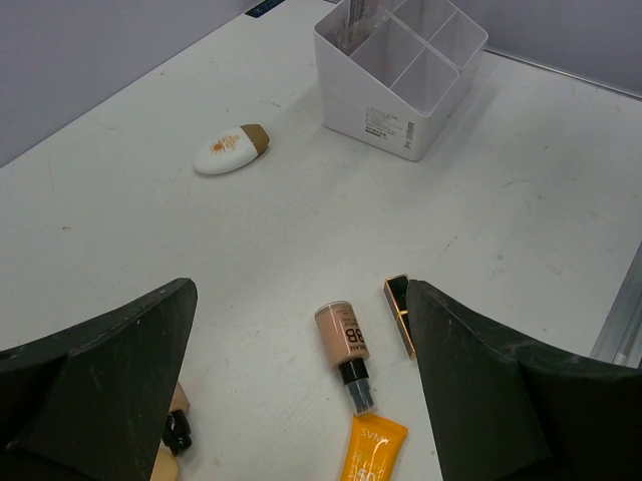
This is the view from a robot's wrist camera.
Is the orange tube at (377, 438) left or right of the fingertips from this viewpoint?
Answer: right
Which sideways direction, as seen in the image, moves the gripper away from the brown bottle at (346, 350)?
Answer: left
